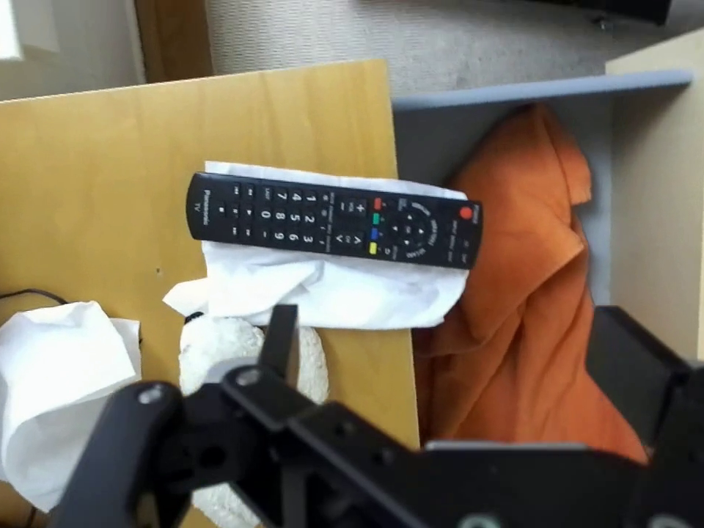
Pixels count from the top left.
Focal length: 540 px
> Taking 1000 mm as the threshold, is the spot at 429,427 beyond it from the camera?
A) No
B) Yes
A
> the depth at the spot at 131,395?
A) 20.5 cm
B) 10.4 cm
B
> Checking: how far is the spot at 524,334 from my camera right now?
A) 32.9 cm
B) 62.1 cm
B
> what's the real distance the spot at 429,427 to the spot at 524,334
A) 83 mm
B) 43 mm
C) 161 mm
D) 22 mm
C
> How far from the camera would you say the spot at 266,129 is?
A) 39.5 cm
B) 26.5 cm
A
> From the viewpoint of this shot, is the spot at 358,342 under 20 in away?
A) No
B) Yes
B
